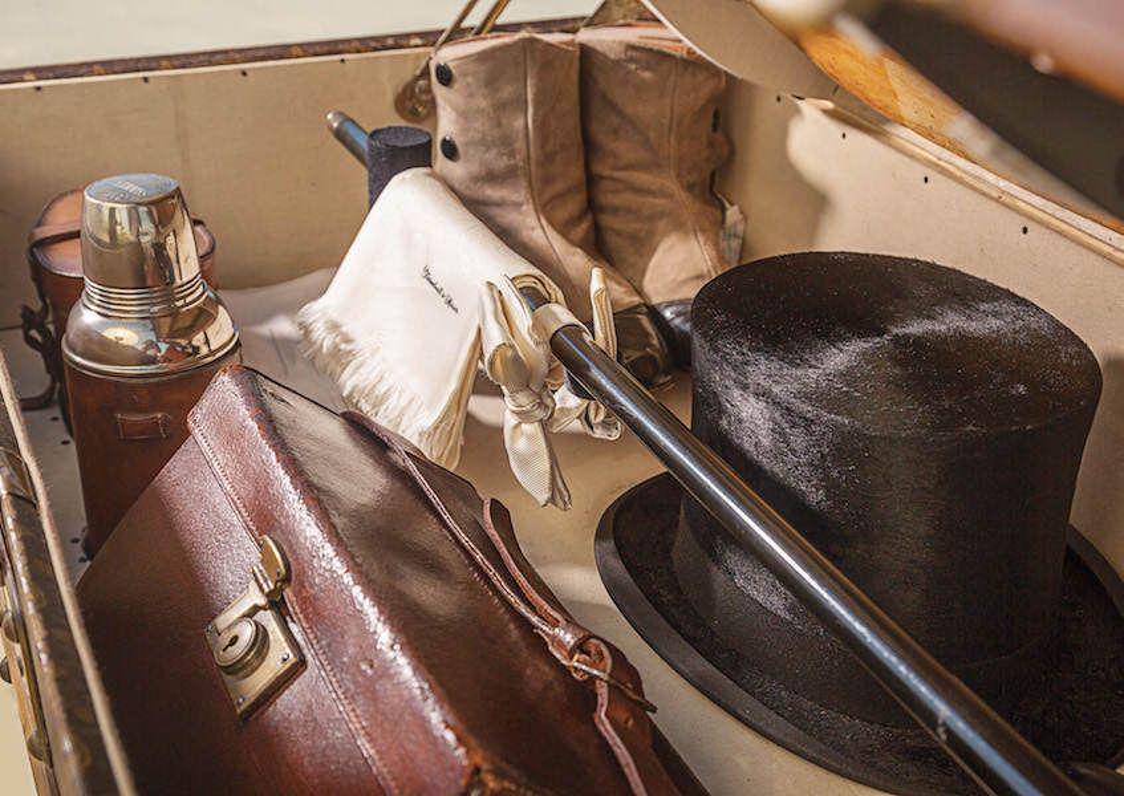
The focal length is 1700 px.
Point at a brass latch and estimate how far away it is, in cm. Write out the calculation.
Pixel: (256, 636)
Edges: (243, 719), (270, 537)
Span in the image = √((270 − 243)² + (719 − 537)²) = 184 px
True span ≈ 9.2 cm
Distance from the camera = focal length × true span / span in the image = 1700 × 9.2 / 184 = 85.0 cm
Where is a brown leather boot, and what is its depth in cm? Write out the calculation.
Pixel: (531, 169)
Edges: (465, 39), (645, 381)
Span in the image = √((645 − 465)² + (381 − 39)²) = 386 px
True span ≈ 29.7 cm
Distance from the camera = focal length × true span / span in the image = 1700 × 29.7 / 386 = 130.8 cm
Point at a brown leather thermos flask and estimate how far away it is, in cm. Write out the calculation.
Pixel: (137, 341)
Edges: (92, 553), (153, 174)
Span in the image = √((153 − 92)² + (553 − 174)²) = 384 px
True span ≈ 23.2 cm
Distance from the camera = focal length × true span / span in the image = 1700 × 23.2 / 384 = 102.7 cm
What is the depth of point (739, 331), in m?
0.98
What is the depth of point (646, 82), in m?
1.31
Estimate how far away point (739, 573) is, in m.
1.00
